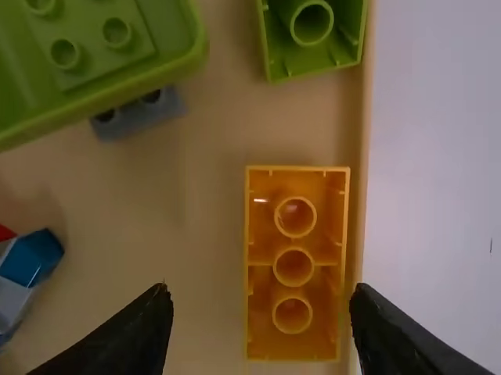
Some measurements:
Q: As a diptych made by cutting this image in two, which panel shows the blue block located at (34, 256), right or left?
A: left
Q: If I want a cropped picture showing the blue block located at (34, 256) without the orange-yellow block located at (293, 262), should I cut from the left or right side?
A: right
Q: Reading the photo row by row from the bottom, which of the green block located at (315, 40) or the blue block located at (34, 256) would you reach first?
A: the blue block
